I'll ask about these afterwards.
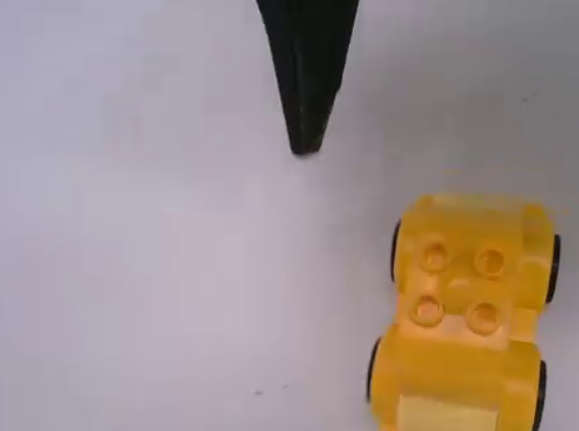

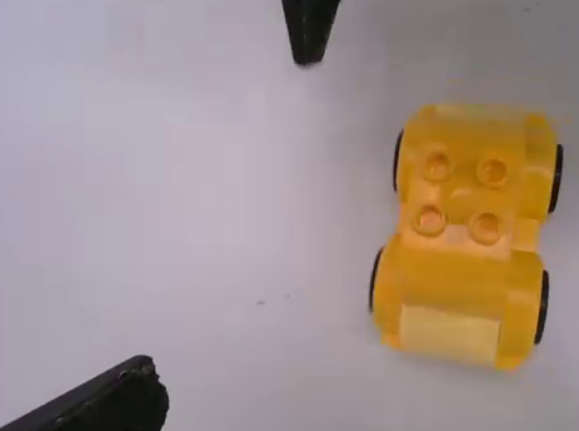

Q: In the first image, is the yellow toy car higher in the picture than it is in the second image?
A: no
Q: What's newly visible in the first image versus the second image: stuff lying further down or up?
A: up
